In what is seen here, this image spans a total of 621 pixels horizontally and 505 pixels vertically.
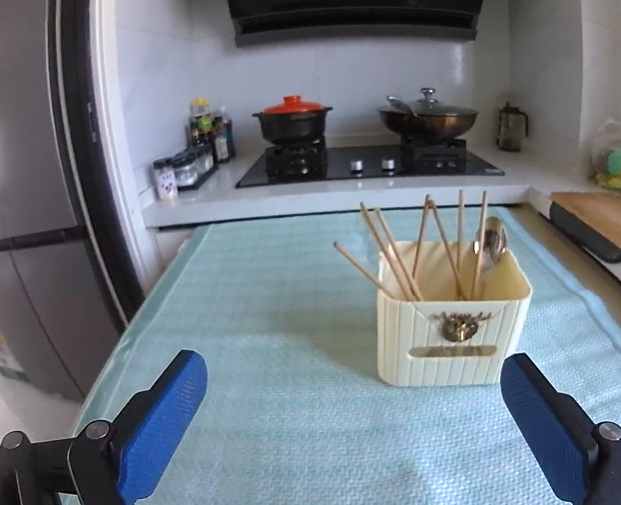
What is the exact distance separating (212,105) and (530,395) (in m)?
1.406

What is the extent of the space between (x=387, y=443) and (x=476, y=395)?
0.117 m

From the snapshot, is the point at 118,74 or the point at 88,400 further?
the point at 118,74

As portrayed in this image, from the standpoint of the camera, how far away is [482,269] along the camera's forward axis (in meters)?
0.390

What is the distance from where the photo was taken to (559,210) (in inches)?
25.05

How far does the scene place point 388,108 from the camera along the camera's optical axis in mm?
1011

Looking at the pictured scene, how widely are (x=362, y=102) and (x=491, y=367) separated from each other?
1146 mm

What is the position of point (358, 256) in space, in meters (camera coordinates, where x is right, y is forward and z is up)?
(0.090, 0.655, -0.008)

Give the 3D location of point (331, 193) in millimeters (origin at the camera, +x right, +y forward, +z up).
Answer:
(48, 821, 139)

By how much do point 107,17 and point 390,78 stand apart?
99.9 centimetres

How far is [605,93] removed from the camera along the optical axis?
2.282 feet

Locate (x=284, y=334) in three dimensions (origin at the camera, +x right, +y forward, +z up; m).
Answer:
(-0.037, 0.484, -0.114)

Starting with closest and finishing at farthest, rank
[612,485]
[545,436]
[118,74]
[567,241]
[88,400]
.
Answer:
1. [612,485]
2. [545,436]
3. [88,400]
4. [567,241]
5. [118,74]

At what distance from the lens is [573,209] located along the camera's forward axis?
593mm

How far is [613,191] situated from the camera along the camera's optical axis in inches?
27.46

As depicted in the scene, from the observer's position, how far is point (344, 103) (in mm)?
1250

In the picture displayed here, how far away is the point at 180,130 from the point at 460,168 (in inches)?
36.08

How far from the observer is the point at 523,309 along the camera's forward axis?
29.8 cm

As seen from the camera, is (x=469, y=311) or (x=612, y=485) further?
(x=469, y=311)

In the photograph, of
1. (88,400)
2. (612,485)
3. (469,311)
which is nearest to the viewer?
(612,485)

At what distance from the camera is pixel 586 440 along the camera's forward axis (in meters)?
0.053

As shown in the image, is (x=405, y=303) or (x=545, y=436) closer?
(x=545, y=436)

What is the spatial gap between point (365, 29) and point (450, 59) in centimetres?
36.0
